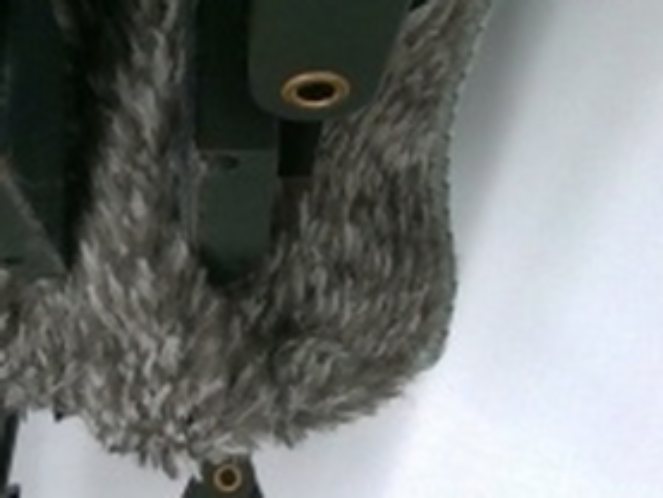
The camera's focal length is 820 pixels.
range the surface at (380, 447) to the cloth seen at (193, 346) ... 25.0 centimeters.
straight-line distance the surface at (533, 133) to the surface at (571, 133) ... 1.1 centimeters.
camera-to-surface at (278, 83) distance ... 6.8 centimeters.
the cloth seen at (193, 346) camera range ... 9.6 centimeters.
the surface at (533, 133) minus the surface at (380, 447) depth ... -7.0 centimeters.
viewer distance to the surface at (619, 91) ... 25.8 centimeters.
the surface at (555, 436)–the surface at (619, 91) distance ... 13.9 centimeters.
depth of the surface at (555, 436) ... 32.9 centimeters.
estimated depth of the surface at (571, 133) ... 26.5 centimeters.
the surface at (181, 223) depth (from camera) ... 9.2 centimeters.
